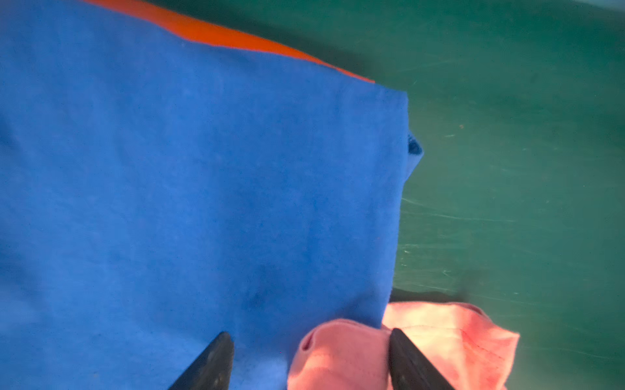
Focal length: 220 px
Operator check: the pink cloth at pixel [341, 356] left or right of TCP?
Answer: Right.
